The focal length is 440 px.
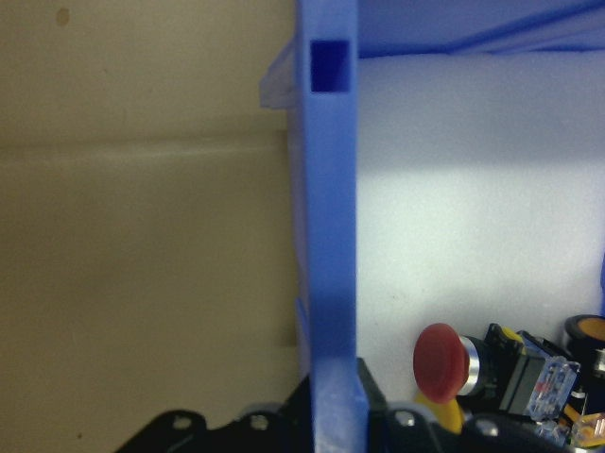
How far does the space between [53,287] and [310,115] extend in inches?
9.82

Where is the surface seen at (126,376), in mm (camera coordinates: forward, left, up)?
(291, 120, -100)

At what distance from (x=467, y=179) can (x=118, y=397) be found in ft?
0.890

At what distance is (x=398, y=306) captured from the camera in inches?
11.37

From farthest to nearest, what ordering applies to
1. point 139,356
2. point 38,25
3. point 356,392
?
1. point 139,356
2. point 38,25
3. point 356,392

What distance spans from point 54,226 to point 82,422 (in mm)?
135

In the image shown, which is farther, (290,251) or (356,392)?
(290,251)

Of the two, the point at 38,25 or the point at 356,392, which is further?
the point at 38,25

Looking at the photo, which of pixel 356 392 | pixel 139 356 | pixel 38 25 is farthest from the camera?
pixel 139 356

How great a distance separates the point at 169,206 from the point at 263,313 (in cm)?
9.3

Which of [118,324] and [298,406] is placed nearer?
[298,406]

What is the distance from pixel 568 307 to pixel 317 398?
0.261 metres

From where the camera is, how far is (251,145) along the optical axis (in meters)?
0.271

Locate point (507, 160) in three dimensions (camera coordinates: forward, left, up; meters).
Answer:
(0.279, -0.128, 0.042)

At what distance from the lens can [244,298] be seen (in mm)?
288

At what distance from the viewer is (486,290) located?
0.295 meters

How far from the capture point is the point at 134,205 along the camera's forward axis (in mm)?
272

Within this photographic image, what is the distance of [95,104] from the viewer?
0.854 feet

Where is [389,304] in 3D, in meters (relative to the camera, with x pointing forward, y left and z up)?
(0.288, -0.055, -0.052)

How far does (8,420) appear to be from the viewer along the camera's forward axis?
0.951ft

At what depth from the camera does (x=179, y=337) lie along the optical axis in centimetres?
28.9

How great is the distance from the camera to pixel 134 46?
25.7 cm

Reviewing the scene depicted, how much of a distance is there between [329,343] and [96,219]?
21.3 cm
